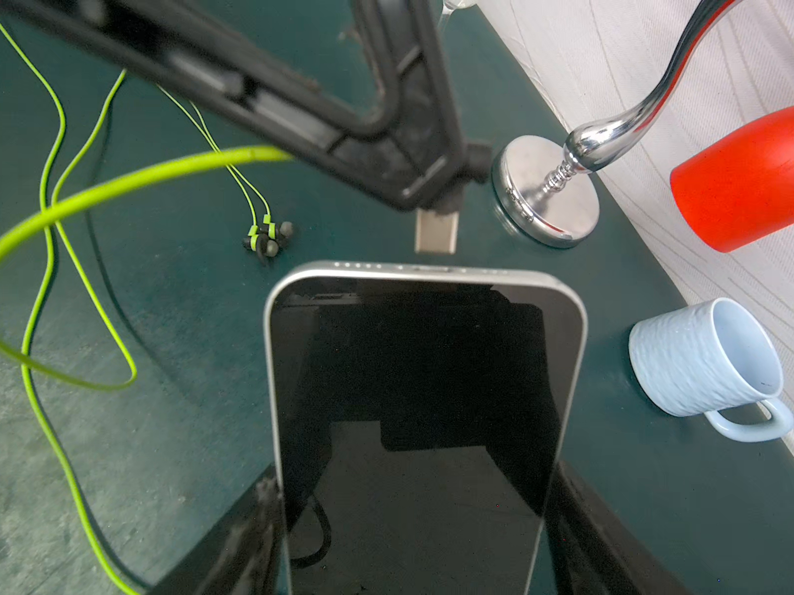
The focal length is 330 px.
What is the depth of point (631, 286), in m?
0.449
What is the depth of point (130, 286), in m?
0.231
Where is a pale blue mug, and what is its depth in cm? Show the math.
Pixel: (704, 360)
Edge pixels: (690, 306), (726, 436)
Size in the image = sqrt((726 - 690)^2 + (436 - 306)^2) = 135 px
Actual size: about 13.4 cm
Depth = focal length * actual size / size in the image = 330 * 13.4 / 135 = 32.8 cm
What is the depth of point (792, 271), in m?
0.406
